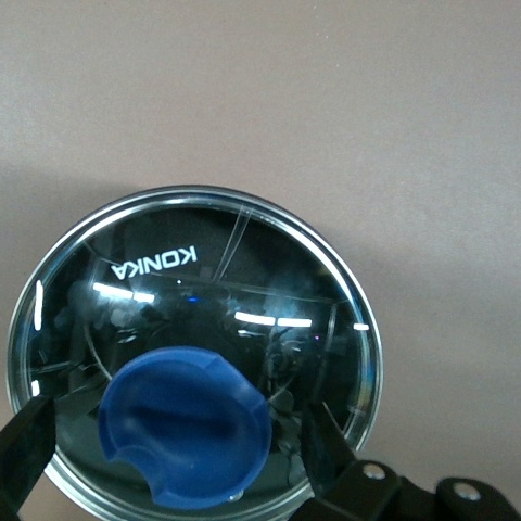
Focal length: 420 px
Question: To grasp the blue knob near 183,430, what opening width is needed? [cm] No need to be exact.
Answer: 6

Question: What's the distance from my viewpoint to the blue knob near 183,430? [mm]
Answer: 148

